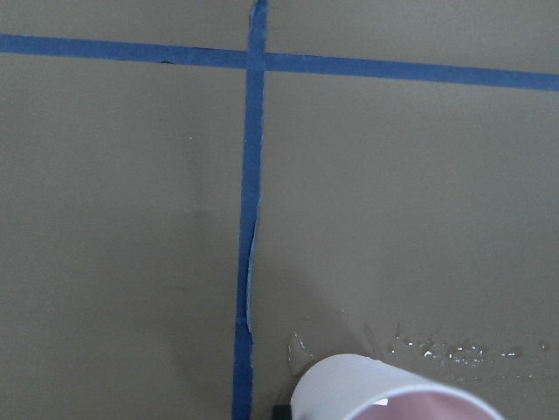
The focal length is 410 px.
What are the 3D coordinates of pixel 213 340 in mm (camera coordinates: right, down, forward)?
(-34, 65, 207)

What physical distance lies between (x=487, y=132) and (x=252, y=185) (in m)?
0.14

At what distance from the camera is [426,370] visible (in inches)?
8.47

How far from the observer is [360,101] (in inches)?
8.81

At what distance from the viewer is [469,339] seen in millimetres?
219

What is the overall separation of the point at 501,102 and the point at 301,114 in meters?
0.12

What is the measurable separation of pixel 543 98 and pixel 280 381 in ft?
0.71

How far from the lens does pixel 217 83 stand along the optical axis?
0.714ft

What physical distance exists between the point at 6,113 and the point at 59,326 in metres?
0.11

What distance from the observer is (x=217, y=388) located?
0.675ft

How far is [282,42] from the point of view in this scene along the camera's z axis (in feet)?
0.73

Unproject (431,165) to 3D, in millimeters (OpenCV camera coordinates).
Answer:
(84, -26, 224)

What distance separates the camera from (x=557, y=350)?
22.3 cm

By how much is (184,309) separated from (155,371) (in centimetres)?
3.3

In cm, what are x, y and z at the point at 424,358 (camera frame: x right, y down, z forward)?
(7.7, 7.7, 21.6)

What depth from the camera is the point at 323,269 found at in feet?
0.70

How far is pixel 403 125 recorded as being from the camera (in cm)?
22.5

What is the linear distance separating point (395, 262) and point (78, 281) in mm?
164
